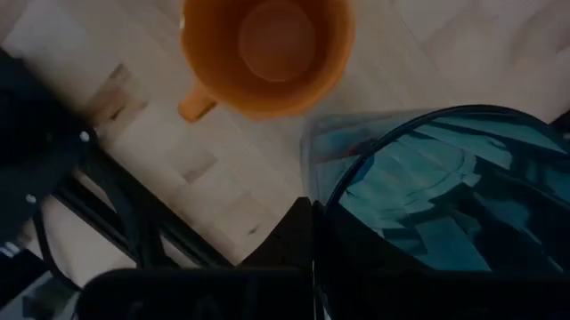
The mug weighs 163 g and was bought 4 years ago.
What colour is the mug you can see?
The mug is orange.
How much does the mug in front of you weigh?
163 g
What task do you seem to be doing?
I seem to be handling or moving items on a surface, but I can't tell the exact task.
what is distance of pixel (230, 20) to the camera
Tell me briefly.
20.0 cm or so.
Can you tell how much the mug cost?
No, I can't tell the mug's price from what I see.
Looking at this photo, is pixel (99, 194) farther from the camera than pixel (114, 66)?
Yes.
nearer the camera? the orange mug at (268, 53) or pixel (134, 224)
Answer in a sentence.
The orange mug at (268, 53) is closest.
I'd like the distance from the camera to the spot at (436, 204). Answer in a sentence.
The camera is 13.7 cm from the spot at (436, 204).
